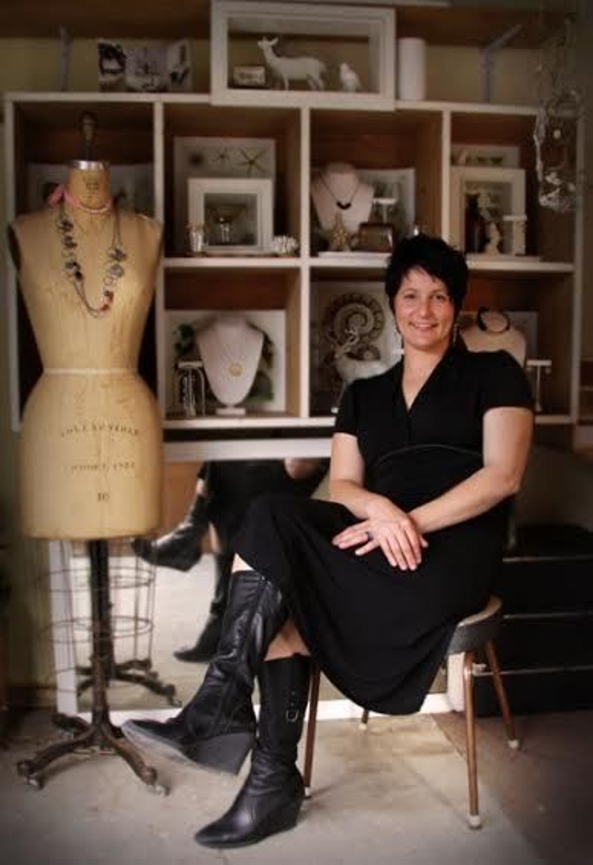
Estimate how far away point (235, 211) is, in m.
2.793
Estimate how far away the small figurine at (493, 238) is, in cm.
288.5
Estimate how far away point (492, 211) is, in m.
2.920
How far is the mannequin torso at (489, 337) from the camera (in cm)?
278.5
